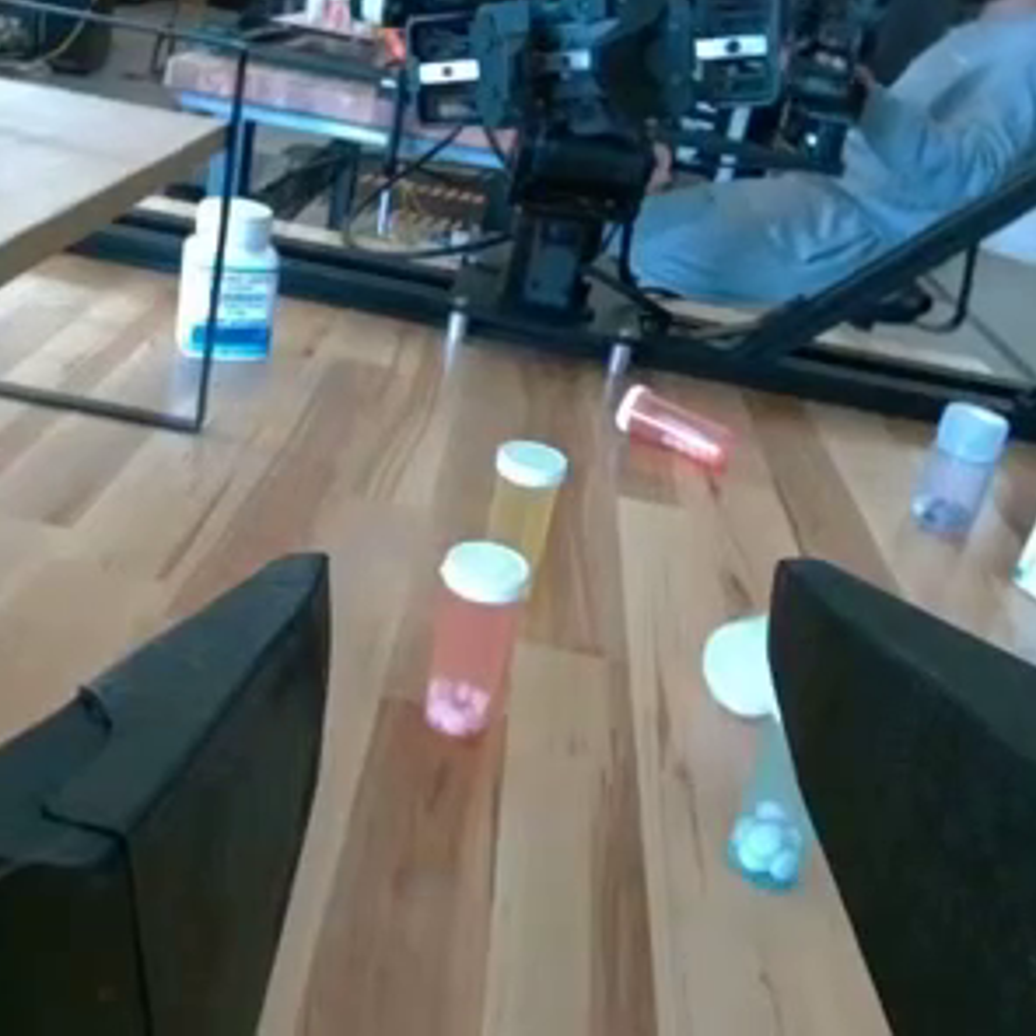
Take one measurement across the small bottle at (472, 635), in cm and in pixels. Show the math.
Real size ≈ 6.5 cm
Edge pixels: (452, 736), (491, 544)
Size in the image = sqrt((491 - 452)^2 + (736 - 544)^2) = 196 px
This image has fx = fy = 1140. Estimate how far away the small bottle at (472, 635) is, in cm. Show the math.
Distance = focal length * real size / size in the image = 1140 * 6.5 / 196 = 37.8 cm
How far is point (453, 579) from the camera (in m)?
0.347
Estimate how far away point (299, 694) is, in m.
0.090
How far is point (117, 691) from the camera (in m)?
0.076
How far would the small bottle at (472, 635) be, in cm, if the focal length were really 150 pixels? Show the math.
Distance = focal length * real size / size in the image = 150 * 6.5 / 196 = 5.0 cm
